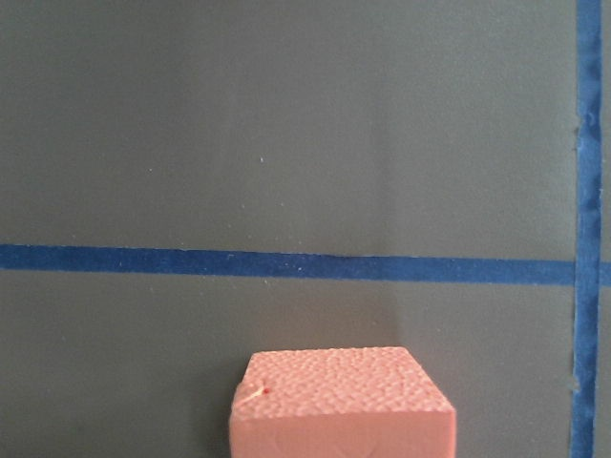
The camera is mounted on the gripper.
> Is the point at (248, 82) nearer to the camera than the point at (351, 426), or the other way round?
The point at (351, 426).
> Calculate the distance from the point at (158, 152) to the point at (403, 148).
~9.6 cm.
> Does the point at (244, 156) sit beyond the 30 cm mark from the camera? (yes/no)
No.
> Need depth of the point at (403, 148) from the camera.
~17.5 cm.
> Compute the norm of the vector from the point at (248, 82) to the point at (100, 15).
~6.4 cm.
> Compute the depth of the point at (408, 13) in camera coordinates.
~17.4 cm.
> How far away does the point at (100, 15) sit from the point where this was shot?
~17.4 cm.
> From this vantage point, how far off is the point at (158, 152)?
~17.4 cm.
